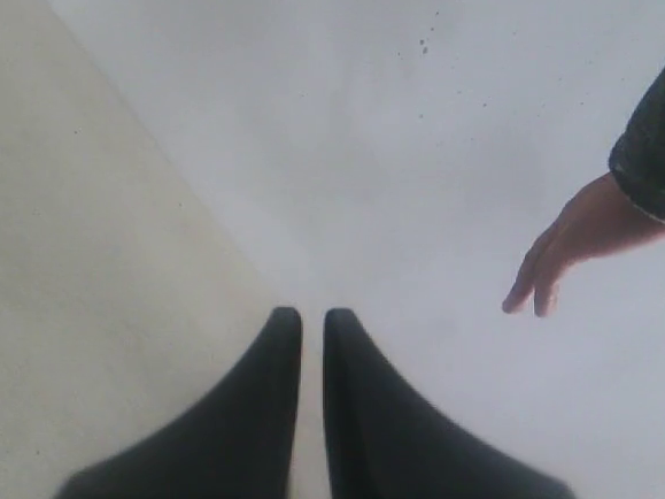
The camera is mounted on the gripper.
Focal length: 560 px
Query: Along the viewing direction, how far away is the spot at pixel [631, 327]?
[a] 17.4 inches [b] 28.0 inches
Result: b
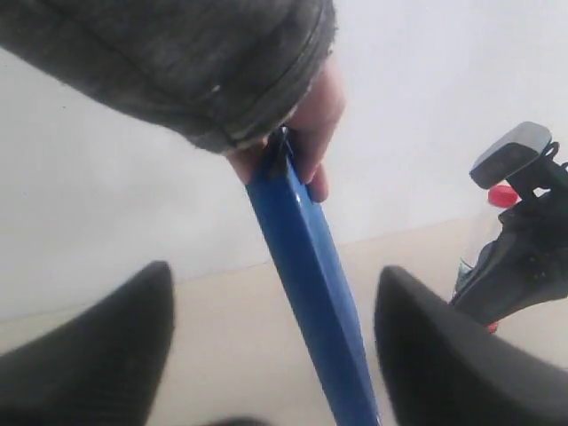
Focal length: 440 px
Query: Along the viewing direction, how far away is the spot at pixel [35, 248]?
[a] 12.3 inches [b] 22.2 inches
Result: b
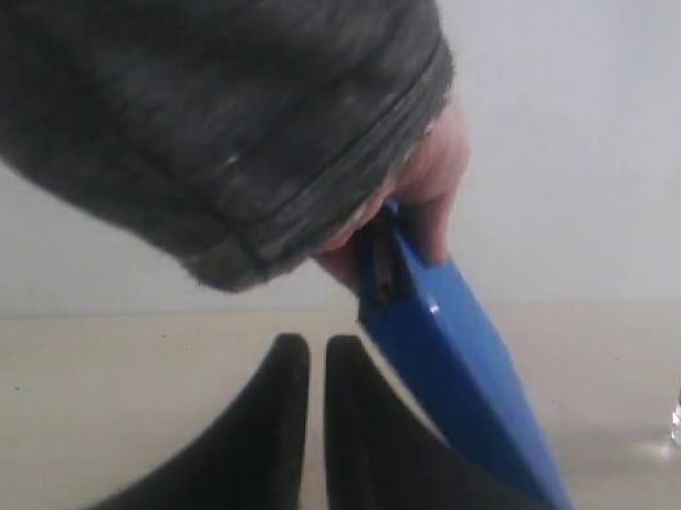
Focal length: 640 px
Query: Along the viewing direction, how far away is the spot at pixel [581, 172]?
[a] 29.4 inches [b] 13.9 inches
Result: a
